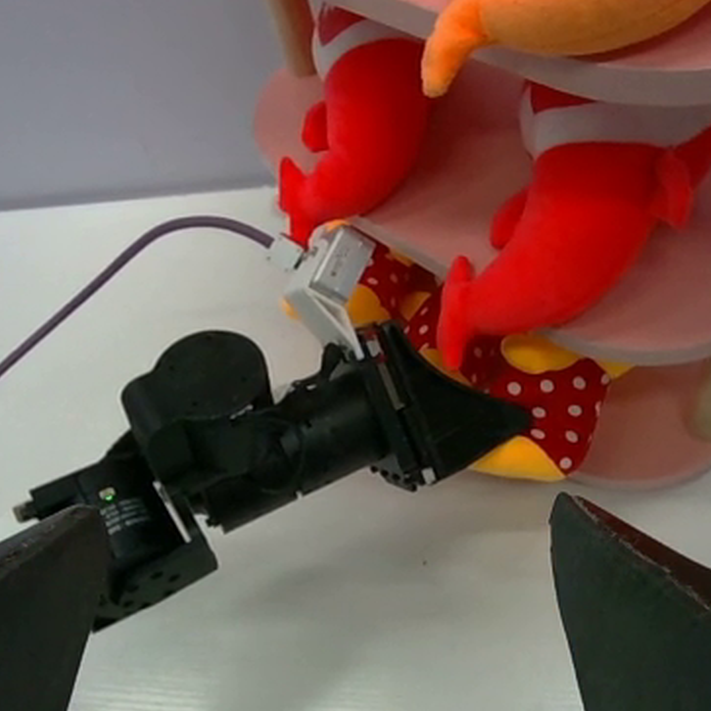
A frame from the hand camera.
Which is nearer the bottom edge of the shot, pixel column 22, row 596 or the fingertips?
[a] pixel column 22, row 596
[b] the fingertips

[a] pixel column 22, row 596

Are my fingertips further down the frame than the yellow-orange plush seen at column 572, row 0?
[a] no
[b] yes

[b] yes

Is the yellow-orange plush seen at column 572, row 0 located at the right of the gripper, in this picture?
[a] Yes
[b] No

[a] Yes

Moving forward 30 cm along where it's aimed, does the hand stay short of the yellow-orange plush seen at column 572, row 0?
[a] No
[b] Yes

[a] No

